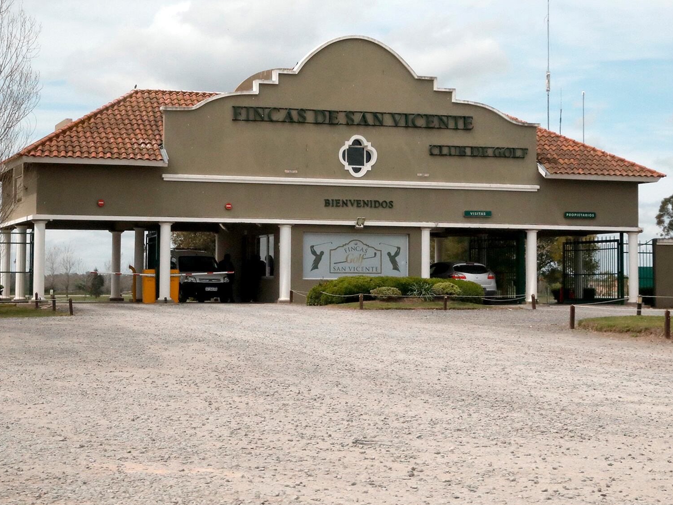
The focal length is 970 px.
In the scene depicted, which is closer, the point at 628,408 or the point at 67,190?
the point at 628,408

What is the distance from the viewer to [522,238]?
35865 millimetres

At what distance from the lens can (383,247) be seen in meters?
34.1

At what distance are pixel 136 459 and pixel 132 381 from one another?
189 inches

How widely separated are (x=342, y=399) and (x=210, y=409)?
1581 millimetres

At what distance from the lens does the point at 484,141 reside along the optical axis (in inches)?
1364

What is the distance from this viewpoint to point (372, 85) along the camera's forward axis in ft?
110

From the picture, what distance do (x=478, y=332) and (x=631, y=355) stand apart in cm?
465

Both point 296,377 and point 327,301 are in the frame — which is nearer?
point 296,377

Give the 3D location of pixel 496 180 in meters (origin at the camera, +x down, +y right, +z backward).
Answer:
(-2.59, 5.72, -34.61)

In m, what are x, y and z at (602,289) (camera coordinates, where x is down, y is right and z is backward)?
(1.40, 9.99, -36.37)

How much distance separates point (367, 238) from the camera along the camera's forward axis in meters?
33.9

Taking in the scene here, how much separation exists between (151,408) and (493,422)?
358cm

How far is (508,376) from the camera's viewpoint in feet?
43.5

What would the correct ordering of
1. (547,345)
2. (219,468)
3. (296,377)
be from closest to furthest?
(219,468), (296,377), (547,345)

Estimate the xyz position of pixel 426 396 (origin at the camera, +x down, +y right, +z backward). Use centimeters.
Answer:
(168, 105, -1129)

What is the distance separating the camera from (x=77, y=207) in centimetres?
3102

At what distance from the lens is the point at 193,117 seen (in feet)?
106

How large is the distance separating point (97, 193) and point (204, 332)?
13.1 m

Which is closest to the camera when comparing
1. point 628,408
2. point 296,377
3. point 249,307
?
point 628,408

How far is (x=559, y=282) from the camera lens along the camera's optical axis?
5555 cm

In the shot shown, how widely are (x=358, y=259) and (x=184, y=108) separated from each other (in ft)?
25.7
